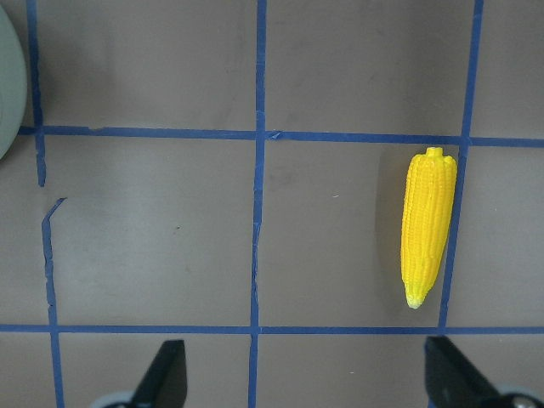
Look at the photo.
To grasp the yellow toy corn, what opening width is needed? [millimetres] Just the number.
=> 48
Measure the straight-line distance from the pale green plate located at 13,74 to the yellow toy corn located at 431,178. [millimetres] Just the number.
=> 443
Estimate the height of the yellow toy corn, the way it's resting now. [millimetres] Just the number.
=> 50
